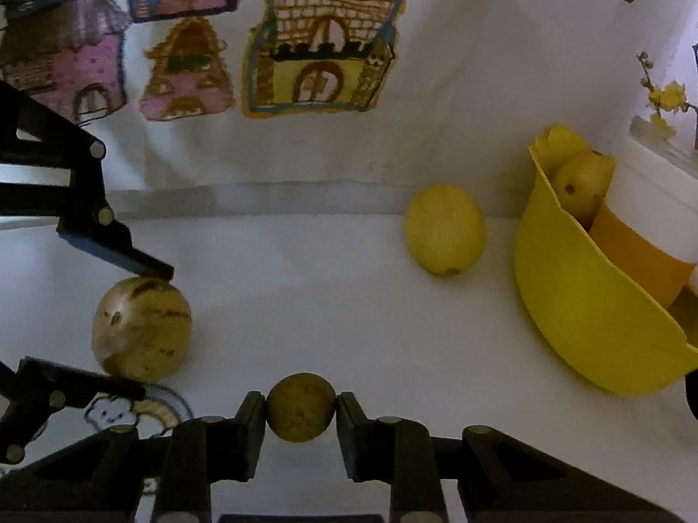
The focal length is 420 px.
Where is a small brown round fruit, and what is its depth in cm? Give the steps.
Pixel: (301, 414)
Edge pixels: (301, 372), (301, 442)
Size in the image = 442 - 372 = 70 px
Real size ≈ 2.5 cm
Depth = focal length · real size / size in the image = 420 · 2.5 / 70 = 15.0 cm
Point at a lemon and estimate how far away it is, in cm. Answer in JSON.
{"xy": [445, 237], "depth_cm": 24.6}
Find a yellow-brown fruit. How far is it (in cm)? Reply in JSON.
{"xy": [581, 184], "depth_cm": 23.1}
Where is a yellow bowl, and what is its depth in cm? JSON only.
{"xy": [590, 320], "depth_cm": 19.3}
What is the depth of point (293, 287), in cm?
24.7
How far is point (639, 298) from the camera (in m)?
0.150
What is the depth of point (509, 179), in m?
0.297
